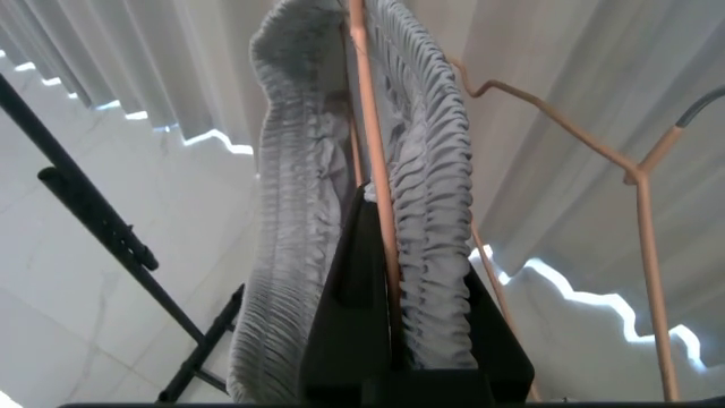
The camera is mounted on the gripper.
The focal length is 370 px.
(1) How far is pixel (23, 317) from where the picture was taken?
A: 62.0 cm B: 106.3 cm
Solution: B
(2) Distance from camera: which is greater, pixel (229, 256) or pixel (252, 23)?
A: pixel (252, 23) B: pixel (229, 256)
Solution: B
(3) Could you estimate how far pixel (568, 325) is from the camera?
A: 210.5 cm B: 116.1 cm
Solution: B
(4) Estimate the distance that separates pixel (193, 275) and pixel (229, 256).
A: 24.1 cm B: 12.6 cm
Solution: B
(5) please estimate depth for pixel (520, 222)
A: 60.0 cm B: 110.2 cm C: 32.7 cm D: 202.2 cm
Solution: B
